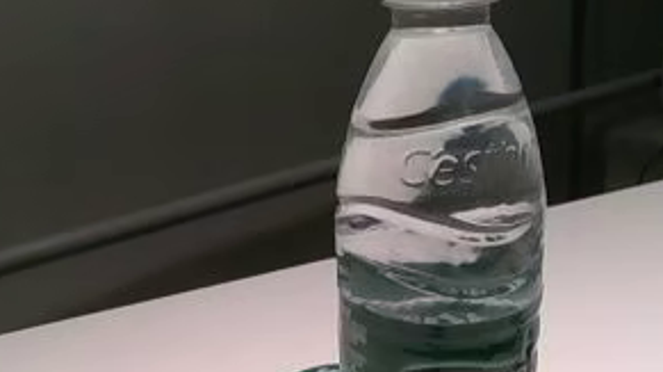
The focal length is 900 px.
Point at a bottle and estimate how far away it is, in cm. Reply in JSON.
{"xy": [440, 188], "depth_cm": 25.3}
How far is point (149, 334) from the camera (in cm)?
52.5
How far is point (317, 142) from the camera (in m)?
1.156
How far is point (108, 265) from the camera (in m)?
1.058
